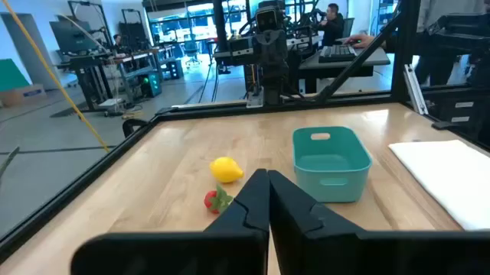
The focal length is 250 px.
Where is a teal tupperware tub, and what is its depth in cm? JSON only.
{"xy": [332, 159], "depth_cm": 45.0}
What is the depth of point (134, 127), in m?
0.730
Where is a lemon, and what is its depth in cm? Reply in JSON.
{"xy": [227, 172], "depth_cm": 41.0}
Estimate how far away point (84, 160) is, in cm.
265.3
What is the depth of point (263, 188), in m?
0.086
